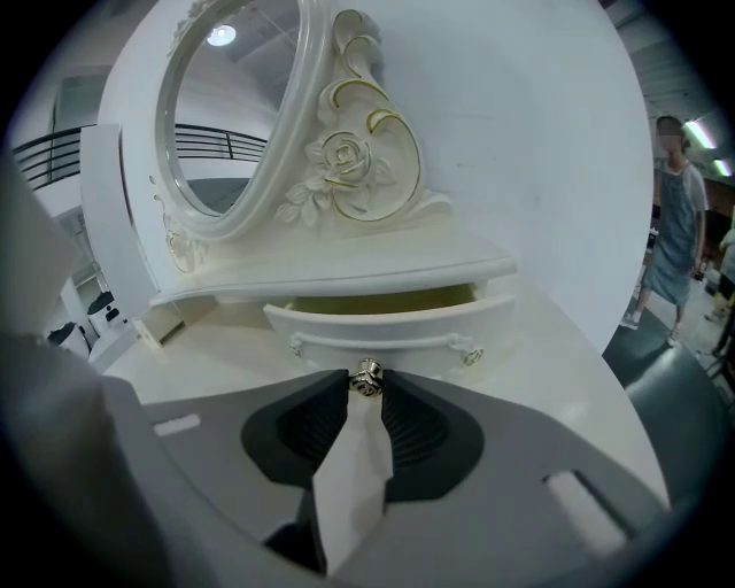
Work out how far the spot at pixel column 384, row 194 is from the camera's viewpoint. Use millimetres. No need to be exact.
Along the camera's viewing axis, the spot at pixel column 384, row 194 is 194 millimeters out.
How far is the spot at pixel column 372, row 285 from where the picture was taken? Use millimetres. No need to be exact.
The distance from the camera to the spot at pixel column 372, row 285 comes out to 104 millimeters.
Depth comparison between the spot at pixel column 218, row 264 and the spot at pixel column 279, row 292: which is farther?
Seen from the camera, of the spot at pixel column 218, row 264 and the spot at pixel column 279, row 292 the further one is the spot at pixel column 218, row 264.
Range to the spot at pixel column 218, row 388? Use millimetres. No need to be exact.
The camera depth at the spot at pixel column 218, row 388 is 147 millimeters.
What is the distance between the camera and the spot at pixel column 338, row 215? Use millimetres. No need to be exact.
The distance from the camera to the spot at pixel column 338, row 215 comes out to 220 millimeters.
